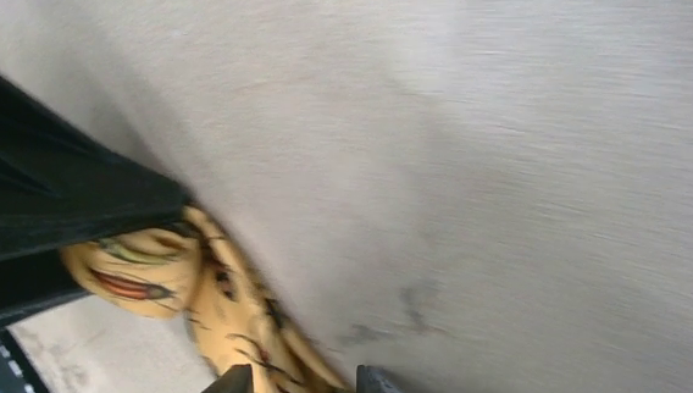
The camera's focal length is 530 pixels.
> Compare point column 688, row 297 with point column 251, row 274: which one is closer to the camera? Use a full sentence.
For point column 688, row 297 versus point column 251, row 274, closer to the camera is point column 688, row 297.
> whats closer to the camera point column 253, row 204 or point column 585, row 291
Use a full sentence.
Checking point column 253, row 204 against point column 585, row 291, the one with less depth is point column 585, row 291.
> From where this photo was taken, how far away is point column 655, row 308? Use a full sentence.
Point column 655, row 308 is at a depth of 4.1 inches.
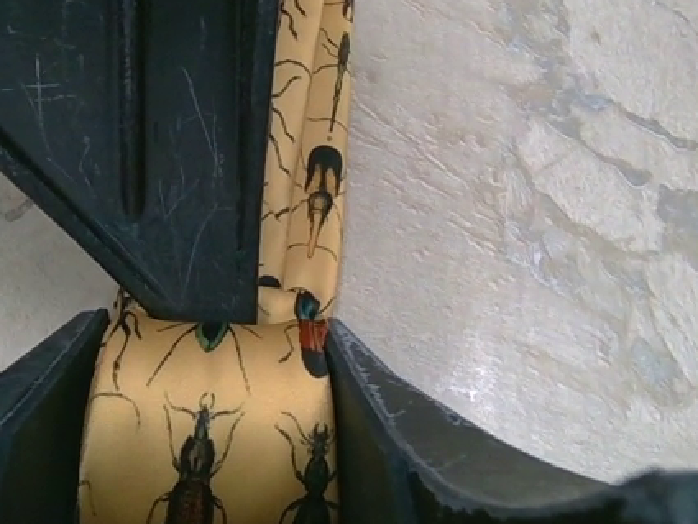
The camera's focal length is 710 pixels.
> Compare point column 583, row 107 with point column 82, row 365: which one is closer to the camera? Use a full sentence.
For point column 583, row 107 versus point column 82, row 365, closer to the camera is point column 82, row 365.
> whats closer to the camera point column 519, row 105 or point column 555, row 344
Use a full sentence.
Checking point column 519, row 105 against point column 555, row 344, the one with less depth is point column 555, row 344.
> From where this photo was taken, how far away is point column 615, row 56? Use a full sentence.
Point column 615, row 56 is at a depth of 8.7 inches.
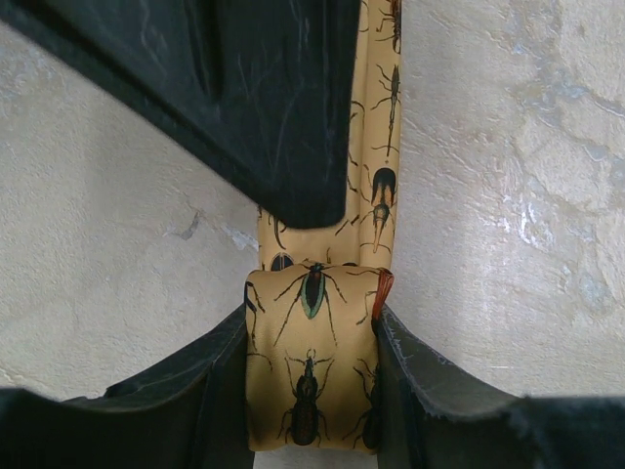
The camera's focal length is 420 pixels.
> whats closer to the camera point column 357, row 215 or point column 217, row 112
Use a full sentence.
Checking point column 357, row 215 against point column 217, row 112, the one with less depth is point column 217, row 112.
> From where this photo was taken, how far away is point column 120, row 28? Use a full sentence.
Point column 120, row 28 is at a depth of 2.6 inches.
